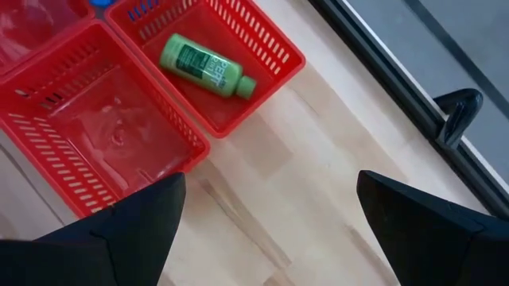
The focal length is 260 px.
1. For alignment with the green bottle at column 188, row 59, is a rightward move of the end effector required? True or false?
false
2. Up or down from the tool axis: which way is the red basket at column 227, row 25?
up
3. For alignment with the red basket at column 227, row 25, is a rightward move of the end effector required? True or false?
false
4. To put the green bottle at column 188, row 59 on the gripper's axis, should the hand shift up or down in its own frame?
up
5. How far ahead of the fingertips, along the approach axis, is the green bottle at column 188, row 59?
17.0 cm
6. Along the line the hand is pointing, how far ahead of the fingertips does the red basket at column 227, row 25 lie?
22.0 cm
